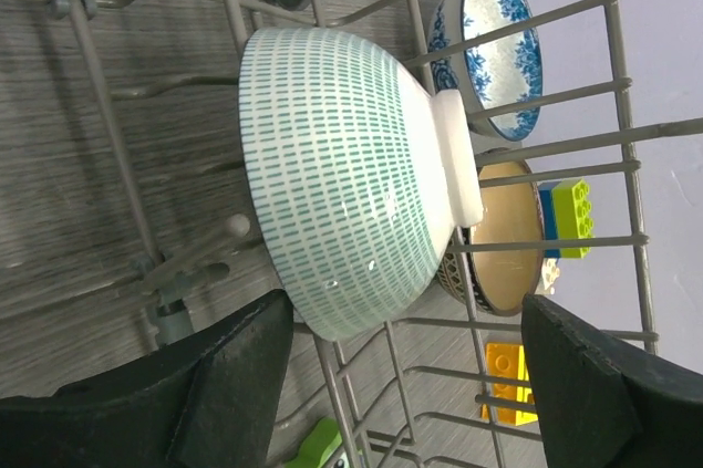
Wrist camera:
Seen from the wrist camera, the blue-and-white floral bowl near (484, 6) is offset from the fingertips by 0.05 m right.
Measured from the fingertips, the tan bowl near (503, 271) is 0.19 m away.
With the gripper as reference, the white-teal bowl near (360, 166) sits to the left.
